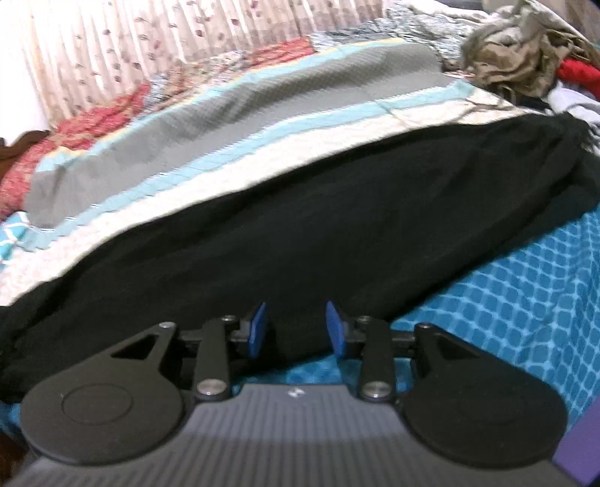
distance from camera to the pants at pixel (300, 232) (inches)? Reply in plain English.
The pants at pixel (300, 232) has a depth from the camera of 8.1 inches.

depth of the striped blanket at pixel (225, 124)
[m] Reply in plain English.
The distance from the camera to the striped blanket at pixel (225, 124) is 0.598 metres.

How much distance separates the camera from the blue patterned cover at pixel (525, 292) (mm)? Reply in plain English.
Relative to the camera, the blue patterned cover at pixel (525, 292) sits at a depth of 125 millimetres.

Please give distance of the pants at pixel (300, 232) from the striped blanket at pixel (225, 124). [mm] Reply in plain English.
Straight-line distance, the pants at pixel (300, 232) to the striped blanket at pixel (225, 124): 498 millimetres.

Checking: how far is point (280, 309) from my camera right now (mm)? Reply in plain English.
From the viewpoint of this photo, point (280, 309) is 150 millimetres away.

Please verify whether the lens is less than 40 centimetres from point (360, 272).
Yep.

